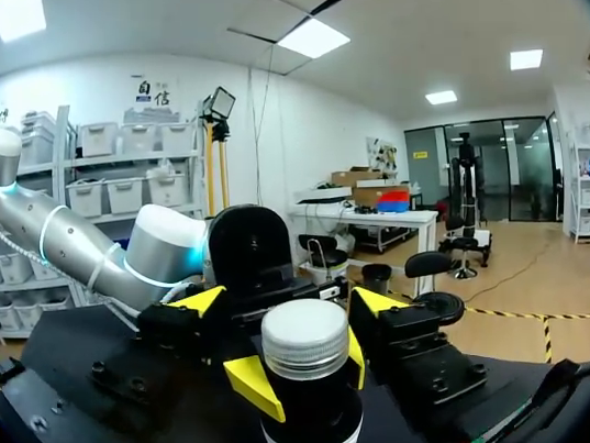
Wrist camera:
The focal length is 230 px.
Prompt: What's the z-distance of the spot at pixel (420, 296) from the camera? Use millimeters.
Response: 1055 millimeters.

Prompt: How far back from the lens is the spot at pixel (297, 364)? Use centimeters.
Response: 6.8 centimeters.

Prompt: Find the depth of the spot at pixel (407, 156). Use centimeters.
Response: 398.0 centimeters.

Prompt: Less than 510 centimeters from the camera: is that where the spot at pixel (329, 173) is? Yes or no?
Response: Yes.

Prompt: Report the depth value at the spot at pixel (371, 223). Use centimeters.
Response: 161.7 centimeters.

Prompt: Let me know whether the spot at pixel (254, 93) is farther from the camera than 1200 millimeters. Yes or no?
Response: Yes.

